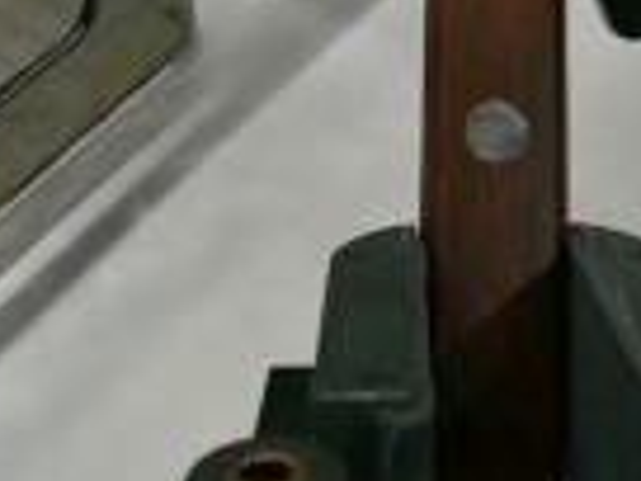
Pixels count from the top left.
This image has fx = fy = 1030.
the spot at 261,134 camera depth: 241 millimetres
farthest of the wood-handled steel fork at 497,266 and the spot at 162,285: The spot at 162,285
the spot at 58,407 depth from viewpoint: 204 millimetres
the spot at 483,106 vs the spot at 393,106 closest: The spot at 483,106
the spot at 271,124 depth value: 243 millimetres
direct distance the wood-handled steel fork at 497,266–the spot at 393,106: 160 millimetres
